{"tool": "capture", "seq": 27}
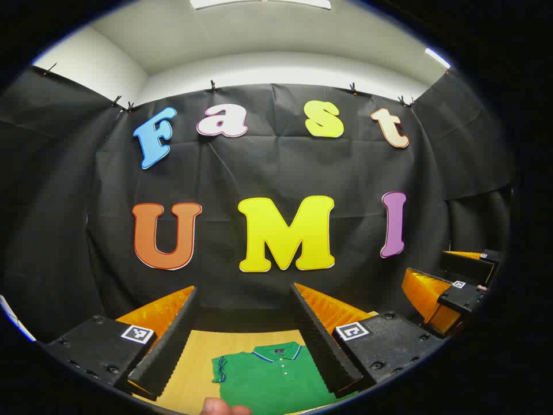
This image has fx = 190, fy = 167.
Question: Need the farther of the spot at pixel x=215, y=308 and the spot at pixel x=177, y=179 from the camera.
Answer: The spot at pixel x=177, y=179.

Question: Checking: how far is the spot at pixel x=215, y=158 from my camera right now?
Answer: 0.67 m.

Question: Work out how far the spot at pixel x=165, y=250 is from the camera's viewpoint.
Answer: 0.56 m.

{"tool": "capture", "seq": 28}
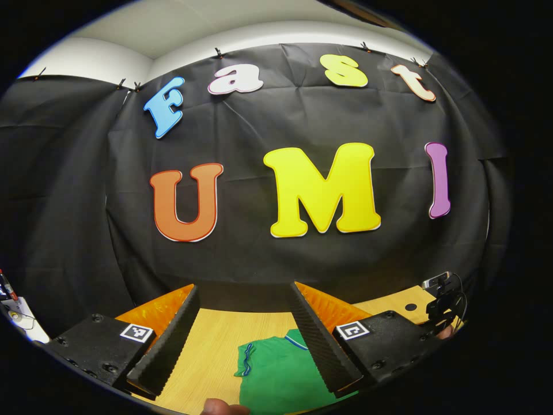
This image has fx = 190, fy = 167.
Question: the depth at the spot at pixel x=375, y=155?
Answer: 0.52 m.

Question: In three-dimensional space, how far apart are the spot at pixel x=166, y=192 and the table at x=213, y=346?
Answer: 0.60 m.

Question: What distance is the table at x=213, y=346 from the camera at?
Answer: 0.36 m.

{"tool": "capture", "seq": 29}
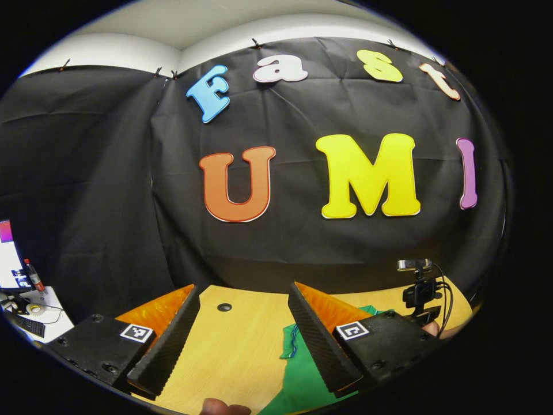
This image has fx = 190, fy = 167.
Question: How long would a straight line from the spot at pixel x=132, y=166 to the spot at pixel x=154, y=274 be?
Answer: 0.52 m.

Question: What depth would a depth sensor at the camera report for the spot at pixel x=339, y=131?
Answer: 0.53 m.

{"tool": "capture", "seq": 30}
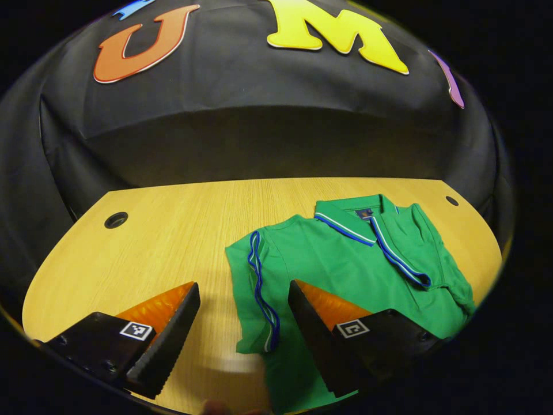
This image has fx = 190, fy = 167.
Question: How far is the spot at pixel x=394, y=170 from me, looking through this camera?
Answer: 0.41 m.

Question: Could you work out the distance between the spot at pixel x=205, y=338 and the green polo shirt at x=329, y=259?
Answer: 0.16 m.

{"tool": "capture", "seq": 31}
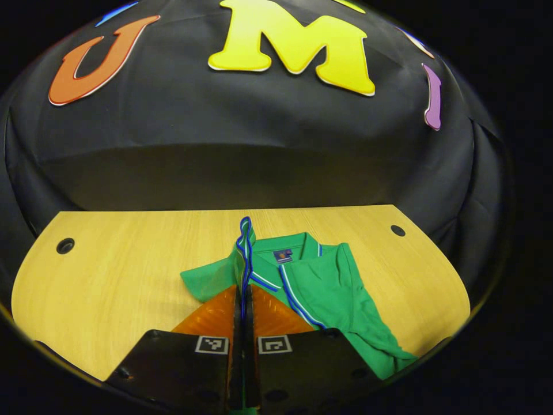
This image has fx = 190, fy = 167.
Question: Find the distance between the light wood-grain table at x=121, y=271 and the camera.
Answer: 0.20 m.

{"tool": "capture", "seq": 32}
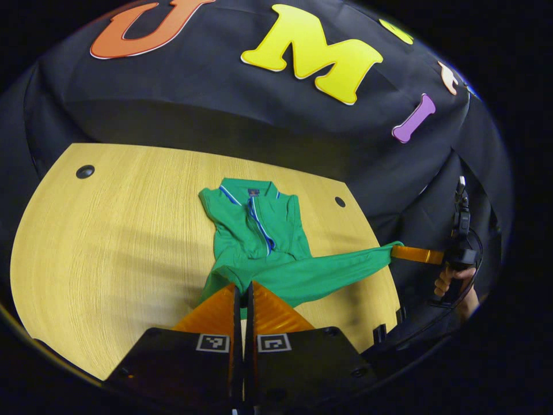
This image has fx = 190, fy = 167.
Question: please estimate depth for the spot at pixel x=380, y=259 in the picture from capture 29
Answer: 0.54 m.

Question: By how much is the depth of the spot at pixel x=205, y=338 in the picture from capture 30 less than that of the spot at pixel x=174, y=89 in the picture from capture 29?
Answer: 0.61 m.

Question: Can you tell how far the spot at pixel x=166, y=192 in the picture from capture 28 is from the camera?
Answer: 0.56 m.

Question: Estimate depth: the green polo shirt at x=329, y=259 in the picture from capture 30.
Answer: 0.20 m.

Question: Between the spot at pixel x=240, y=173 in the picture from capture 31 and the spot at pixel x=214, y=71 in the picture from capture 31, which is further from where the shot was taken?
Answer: The spot at pixel x=240, y=173 in the picture from capture 31.

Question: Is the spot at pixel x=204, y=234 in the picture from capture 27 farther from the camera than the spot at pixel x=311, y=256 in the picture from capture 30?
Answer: Yes.

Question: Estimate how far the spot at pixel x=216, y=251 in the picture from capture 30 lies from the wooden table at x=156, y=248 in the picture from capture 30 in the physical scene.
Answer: 0.09 m.

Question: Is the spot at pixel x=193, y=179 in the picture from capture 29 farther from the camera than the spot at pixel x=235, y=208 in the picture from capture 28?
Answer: Yes.

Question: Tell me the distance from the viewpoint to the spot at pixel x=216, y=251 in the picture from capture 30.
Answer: 0.21 m.

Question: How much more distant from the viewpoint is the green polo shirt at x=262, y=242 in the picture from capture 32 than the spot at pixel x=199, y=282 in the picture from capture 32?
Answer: 0.09 m.

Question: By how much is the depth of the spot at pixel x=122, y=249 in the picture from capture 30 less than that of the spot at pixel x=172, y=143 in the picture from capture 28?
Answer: 0.40 m.

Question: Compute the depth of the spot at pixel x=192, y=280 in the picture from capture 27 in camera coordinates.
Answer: 0.55 m.

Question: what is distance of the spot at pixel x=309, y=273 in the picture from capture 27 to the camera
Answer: 0.63 m.

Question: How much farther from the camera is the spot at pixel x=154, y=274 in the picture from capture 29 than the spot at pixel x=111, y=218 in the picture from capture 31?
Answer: 0.31 m.

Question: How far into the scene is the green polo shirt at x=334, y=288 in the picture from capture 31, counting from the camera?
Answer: 0.25 m.

